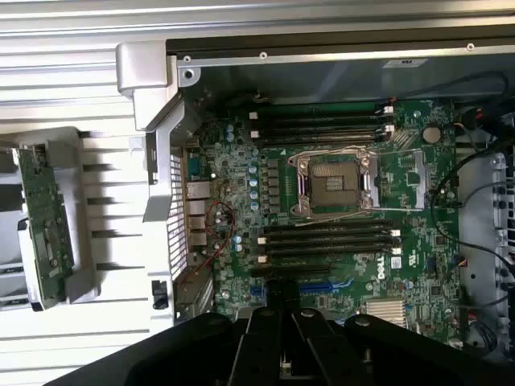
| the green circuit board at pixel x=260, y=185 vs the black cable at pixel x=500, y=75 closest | black cable |
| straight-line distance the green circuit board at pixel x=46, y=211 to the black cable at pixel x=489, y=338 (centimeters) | 49.9 |
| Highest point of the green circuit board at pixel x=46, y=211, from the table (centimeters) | 8.1 |
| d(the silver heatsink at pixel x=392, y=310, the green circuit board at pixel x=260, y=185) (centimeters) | 20.7 |
